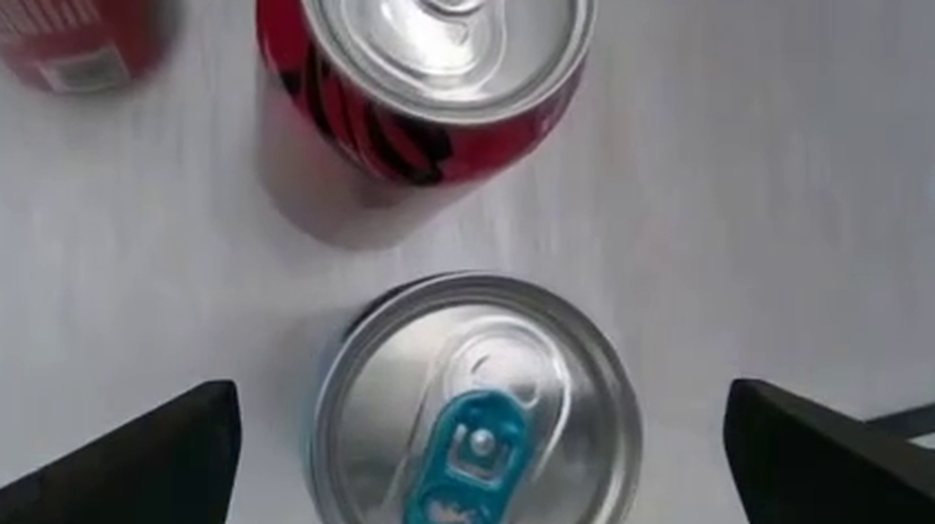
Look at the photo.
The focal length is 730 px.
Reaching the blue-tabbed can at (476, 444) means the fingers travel 2 mm left, 7 mm down and 4 mm forward.
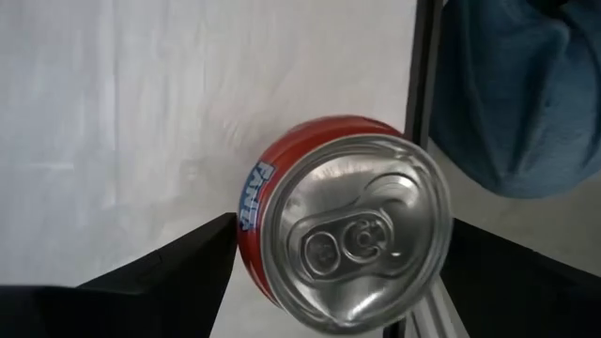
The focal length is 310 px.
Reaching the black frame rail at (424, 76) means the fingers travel 73 mm right, 46 mm up and 121 mm forward.
